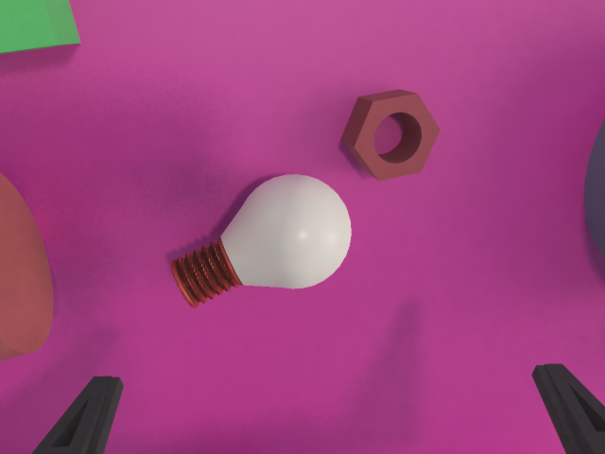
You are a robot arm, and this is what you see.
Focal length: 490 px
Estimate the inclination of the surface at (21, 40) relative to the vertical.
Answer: 90 degrees
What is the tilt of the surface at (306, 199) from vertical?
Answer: 37 degrees
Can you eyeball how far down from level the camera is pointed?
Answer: 65 degrees
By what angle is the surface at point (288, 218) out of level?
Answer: 37 degrees
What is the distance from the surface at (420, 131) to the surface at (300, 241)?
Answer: 5.6 centimetres
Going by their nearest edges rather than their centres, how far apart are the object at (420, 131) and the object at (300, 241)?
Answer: 1.4 centimetres
